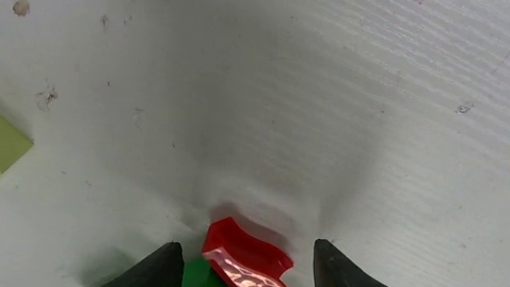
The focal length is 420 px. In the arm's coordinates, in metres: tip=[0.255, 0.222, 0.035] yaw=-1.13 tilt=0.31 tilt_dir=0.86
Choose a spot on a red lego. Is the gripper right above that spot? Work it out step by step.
Red lego: pixel (252, 266)
Where the gripper would land: (247, 249)
Offset right in the picture ≈ 0.002 m
Offset up in the picture ≈ -0.004 m
Picture right, in the arm's axes = (cos(yaw), sin(yaw)) = (cos(-1.13), sin(-1.13)) = (0.427, -0.904)
Picture up, in the arm's axes = (-sin(yaw), cos(yaw)) = (0.904, 0.427)
Move = offset right × picture right + offset up × picture up = 0.002 × (0.427, -0.904) + (-0.004) × (0.904, 0.427) = (-0.003, -0.004) m
Goal = tip + move = (0.255, 0.222) + (-0.003, -0.004) = (0.252, 0.218) m
Distance to move = √((-0.003)² + (-0.004)²) = 0.005 m
Lined up (within 0.02 m)? 0.005 < 0.02, so yes
